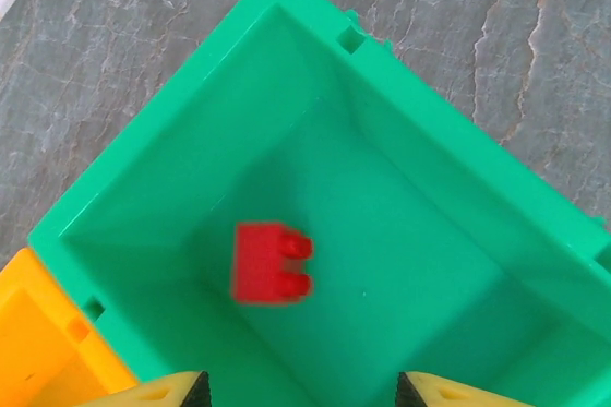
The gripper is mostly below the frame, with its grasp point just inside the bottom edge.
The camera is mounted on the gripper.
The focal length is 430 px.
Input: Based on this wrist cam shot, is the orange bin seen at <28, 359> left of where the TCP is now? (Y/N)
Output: Y
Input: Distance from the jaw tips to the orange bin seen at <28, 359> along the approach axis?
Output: Still 70 millimeters.
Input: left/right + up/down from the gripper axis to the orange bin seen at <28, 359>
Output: It's 117 millimeters left and 56 millimeters down.
